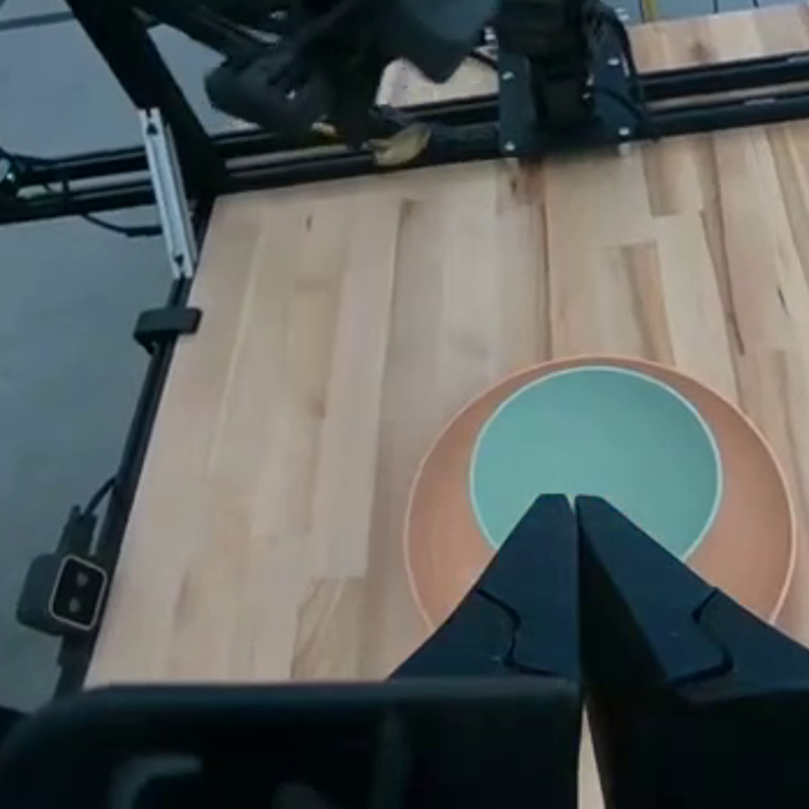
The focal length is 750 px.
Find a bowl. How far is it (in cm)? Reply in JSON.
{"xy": [606, 427], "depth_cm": 48.7}
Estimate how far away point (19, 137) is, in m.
2.508
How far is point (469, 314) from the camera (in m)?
0.633
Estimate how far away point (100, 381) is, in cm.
183.8
